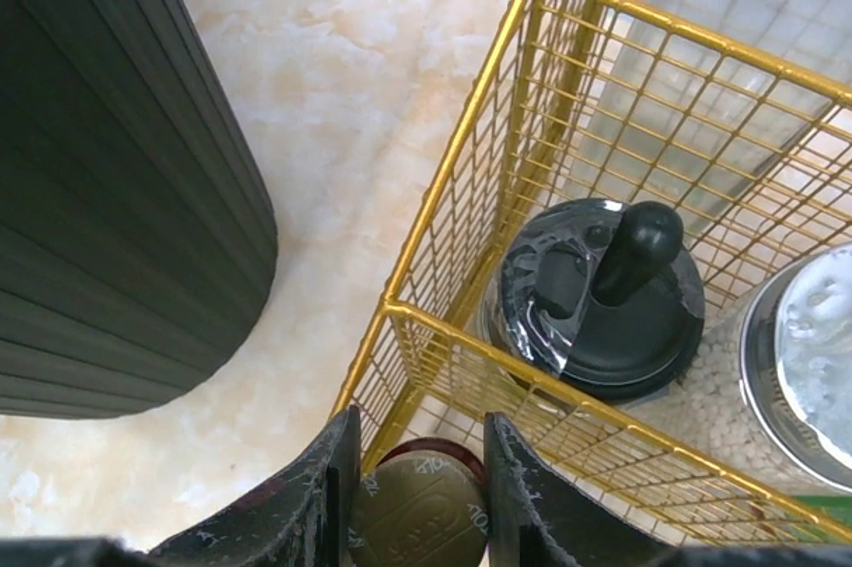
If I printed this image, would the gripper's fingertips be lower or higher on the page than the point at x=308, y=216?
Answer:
lower
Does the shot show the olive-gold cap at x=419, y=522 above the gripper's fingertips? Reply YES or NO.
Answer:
NO
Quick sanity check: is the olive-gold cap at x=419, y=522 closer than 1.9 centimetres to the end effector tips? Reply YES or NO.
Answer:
NO
